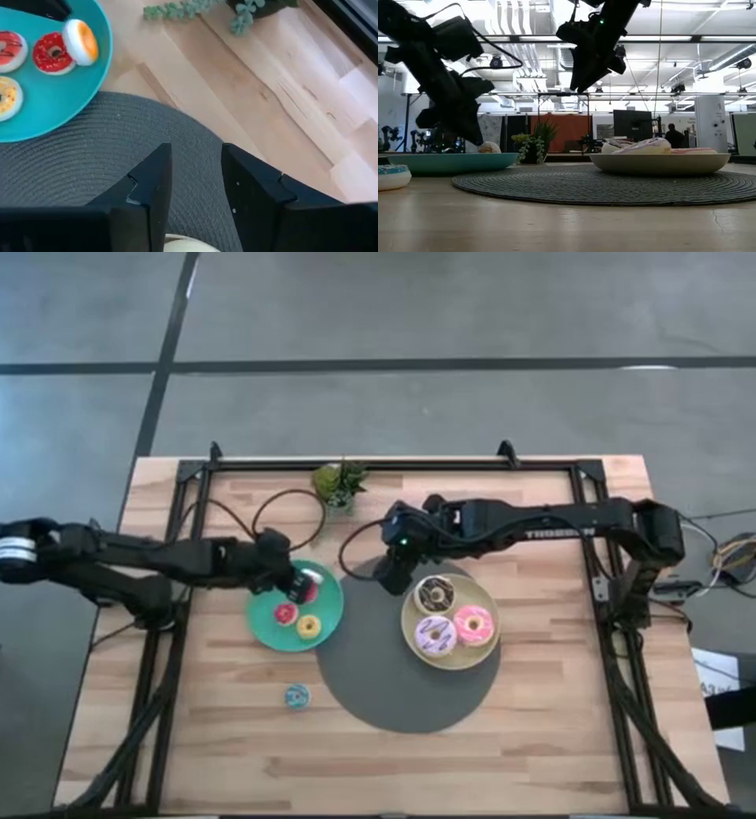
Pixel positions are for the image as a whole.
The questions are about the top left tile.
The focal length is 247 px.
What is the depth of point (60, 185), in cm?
24.9
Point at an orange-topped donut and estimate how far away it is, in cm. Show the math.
Location: (81, 40)
Endpoints: (69, 20), (91, 63)
Apparent span = sqrt((91 - 69)**2 + (63 - 20)**2) = 48 px
Actual span ~ 4.7 cm
Depth = focal length * actual span / apparent span = 247 * 4.7 / 48 = 24.2 cm
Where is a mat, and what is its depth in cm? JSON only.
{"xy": [89, 161], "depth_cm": 25.6}
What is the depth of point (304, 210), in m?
0.053
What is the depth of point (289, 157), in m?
0.266
